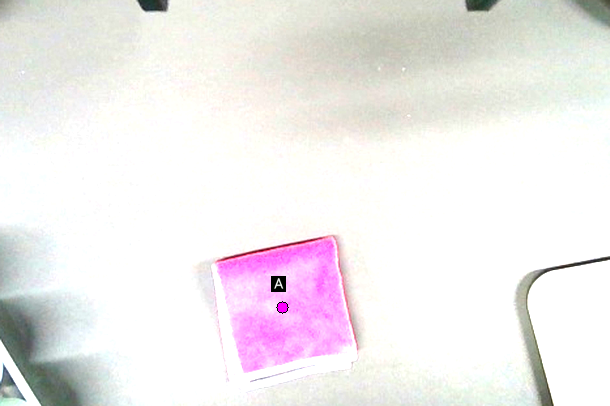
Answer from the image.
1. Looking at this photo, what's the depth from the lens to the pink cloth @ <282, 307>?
18.5 inches
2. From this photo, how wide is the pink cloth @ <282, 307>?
4.6 inches
